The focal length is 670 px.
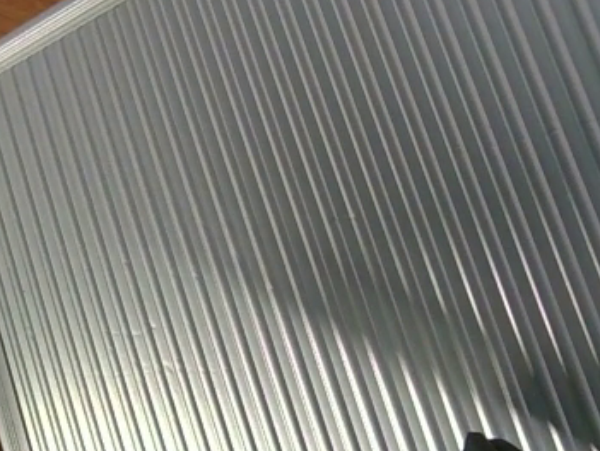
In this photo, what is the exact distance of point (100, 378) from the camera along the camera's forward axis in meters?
0.141

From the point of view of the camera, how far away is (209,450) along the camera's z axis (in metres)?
0.133

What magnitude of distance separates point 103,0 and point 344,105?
0.059 metres

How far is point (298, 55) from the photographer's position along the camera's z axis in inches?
5.09

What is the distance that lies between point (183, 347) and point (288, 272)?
27mm

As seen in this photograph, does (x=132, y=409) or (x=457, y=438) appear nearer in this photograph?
(x=457, y=438)

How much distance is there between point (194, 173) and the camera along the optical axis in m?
0.135

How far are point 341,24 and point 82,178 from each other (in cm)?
6.4

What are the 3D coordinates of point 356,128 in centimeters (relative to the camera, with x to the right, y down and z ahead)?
(1.0, -1.8, 12.6)

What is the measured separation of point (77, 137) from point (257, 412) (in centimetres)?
7.1

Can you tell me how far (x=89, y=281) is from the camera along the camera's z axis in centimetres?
14.2

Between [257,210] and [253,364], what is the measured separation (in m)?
0.030

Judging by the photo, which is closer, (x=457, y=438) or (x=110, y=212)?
(x=457, y=438)

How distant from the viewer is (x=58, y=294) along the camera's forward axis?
0.475 feet

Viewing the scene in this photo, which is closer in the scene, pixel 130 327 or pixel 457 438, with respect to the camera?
pixel 457 438

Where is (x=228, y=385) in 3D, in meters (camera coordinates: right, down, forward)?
(-0.014, 0.032, 0.132)

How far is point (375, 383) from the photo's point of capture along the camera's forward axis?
12.3 centimetres

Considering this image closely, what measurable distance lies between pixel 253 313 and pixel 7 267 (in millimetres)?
63

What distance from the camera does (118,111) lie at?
141mm

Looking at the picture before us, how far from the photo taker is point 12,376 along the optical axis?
0.488 ft

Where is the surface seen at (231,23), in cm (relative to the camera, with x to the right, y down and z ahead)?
(-1.4, -4.0, 13.4)
